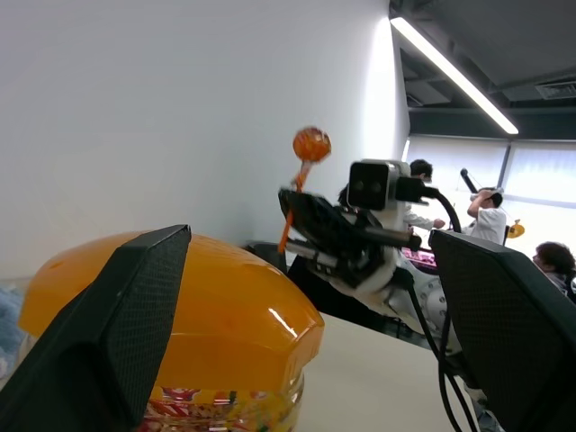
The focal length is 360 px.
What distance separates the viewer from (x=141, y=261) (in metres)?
0.071

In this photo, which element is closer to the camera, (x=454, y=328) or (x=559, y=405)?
(x=559, y=405)

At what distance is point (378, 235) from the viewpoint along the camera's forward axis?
29.1cm

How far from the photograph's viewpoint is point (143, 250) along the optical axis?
7.4 cm

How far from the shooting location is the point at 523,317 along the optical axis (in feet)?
0.214

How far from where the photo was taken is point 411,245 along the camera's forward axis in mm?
290

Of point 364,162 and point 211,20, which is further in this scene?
point 211,20

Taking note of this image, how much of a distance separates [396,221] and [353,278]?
0.210 ft

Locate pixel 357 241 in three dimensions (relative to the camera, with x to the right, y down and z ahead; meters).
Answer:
(0.059, 0.021, 0.298)

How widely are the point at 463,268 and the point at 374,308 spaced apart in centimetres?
28.7

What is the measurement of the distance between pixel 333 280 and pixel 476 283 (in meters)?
0.247

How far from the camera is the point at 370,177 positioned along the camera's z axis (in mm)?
315

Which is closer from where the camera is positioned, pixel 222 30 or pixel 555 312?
pixel 555 312

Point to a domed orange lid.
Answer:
[184, 297]

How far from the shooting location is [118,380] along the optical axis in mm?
60

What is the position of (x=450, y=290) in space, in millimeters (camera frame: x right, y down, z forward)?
(42, 19, 91)

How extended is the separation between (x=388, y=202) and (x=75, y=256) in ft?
0.778

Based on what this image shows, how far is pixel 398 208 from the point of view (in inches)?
12.49
